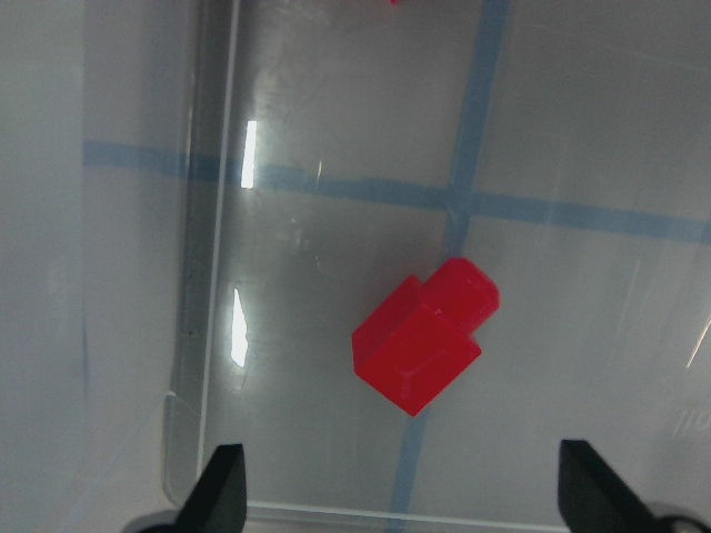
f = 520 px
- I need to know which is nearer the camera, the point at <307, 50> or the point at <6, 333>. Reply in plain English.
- Looks like the point at <6, 333>.
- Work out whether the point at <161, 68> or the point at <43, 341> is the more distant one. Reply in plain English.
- The point at <161, 68>, I'd say.
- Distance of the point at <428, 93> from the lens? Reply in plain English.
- Looks like 192 millimetres.
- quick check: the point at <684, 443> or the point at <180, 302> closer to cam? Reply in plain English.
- It looks like the point at <180, 302> is nearer.
